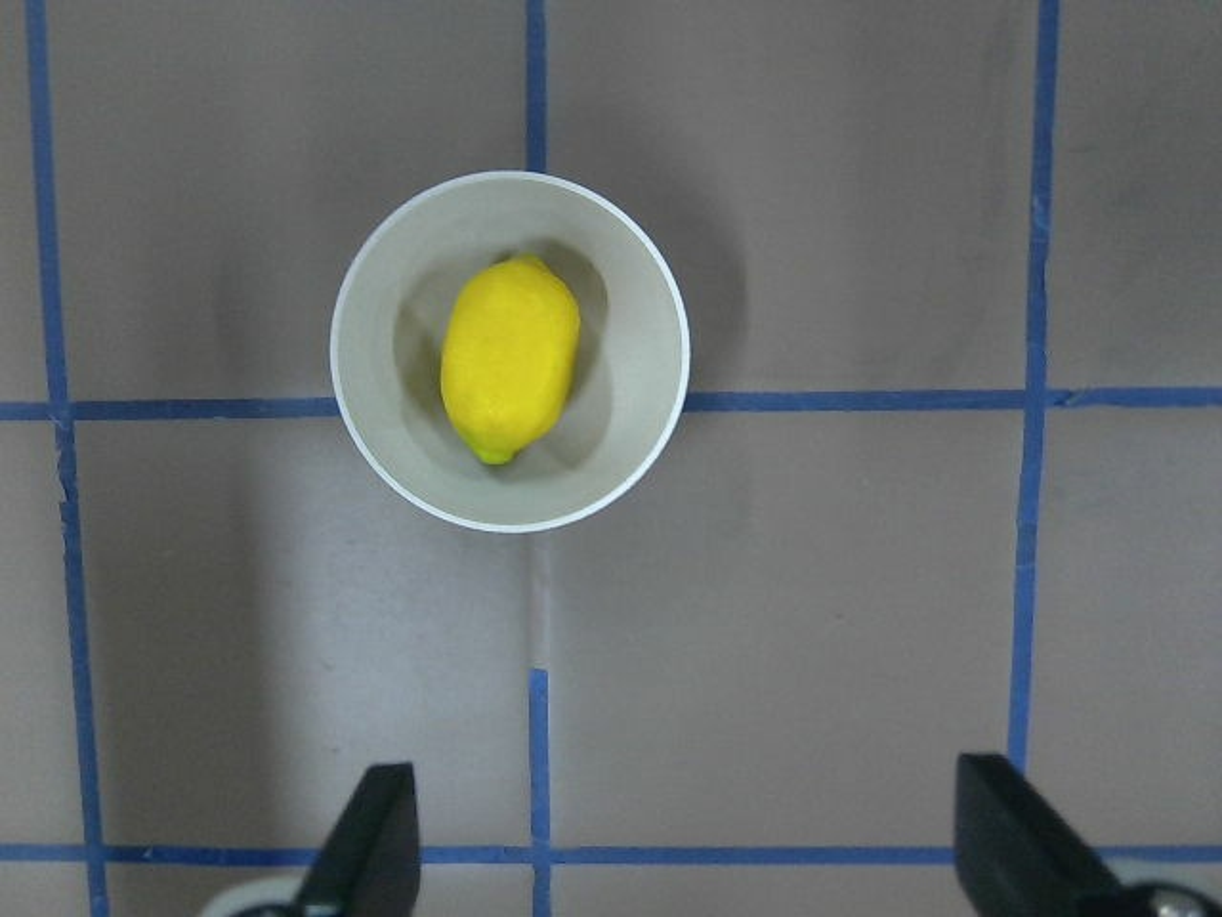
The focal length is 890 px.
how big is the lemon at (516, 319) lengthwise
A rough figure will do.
~96mm
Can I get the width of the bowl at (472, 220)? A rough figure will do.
~150mm
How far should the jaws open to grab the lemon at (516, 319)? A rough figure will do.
~57mm
